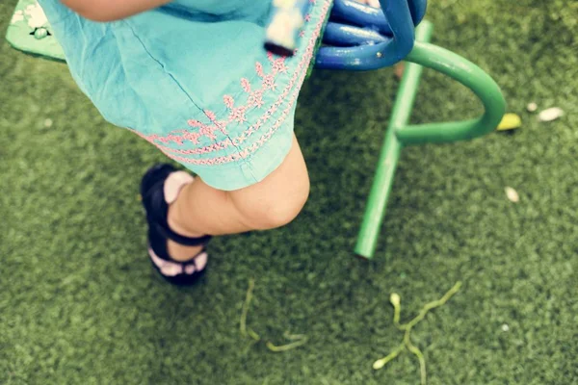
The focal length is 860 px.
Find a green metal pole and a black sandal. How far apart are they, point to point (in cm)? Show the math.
Green metal pole: at (390, 152), depth ≈ 102.7 cm
Black sandal: at (160, 230), depth ≈ 100.9 cm
Gap in the image plane ≈ 28.7 cm
Depth gap = 102.7 − 100.9 = 1.8 cm
Distance = √(gap in the image plane² + depth gap²) = √(28.7² + 1.8²) = 28.8 cm
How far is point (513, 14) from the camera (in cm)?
109.7
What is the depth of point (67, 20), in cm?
74.1
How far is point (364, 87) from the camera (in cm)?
109.4
